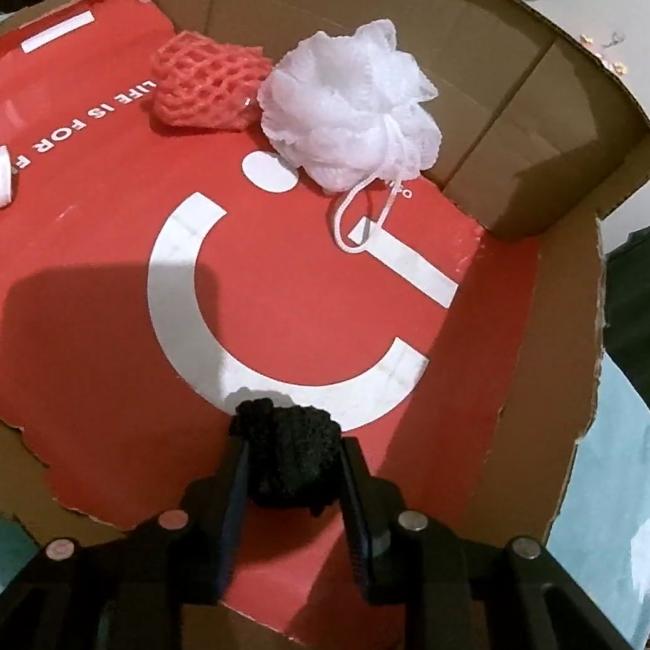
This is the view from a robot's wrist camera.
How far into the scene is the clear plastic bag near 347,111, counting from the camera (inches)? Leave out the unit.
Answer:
6.0
